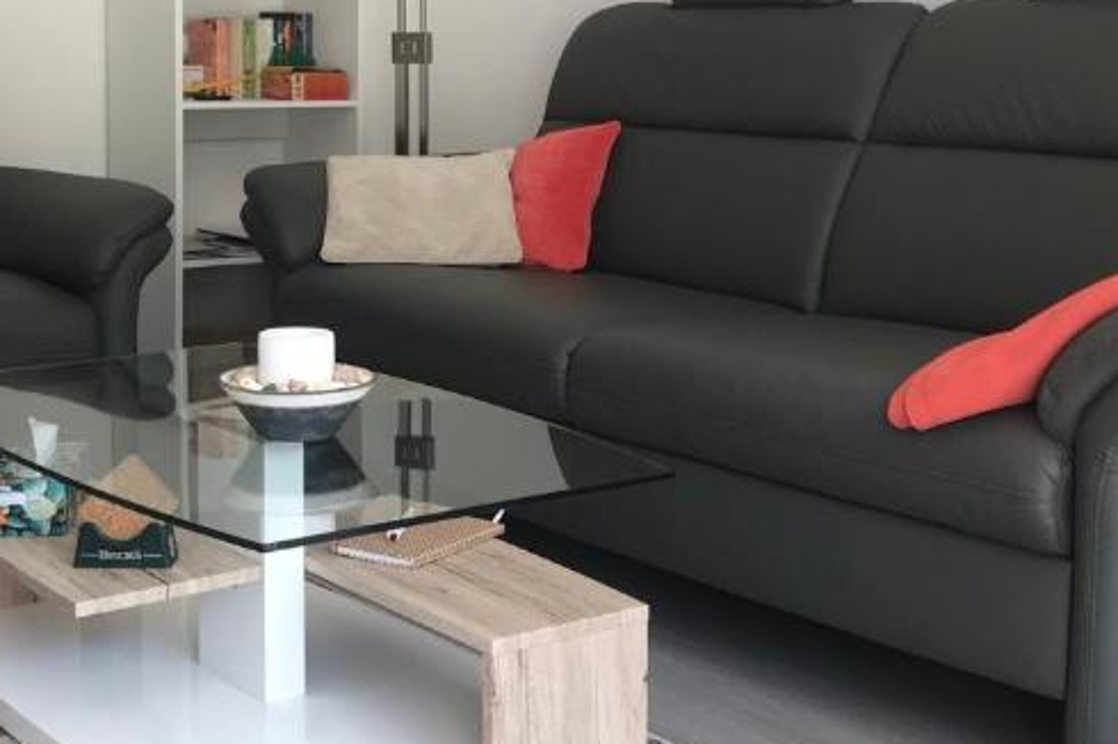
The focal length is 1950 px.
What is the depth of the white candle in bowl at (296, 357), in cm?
262.5
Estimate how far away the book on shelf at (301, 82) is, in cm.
499.6
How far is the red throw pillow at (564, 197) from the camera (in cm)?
400.4
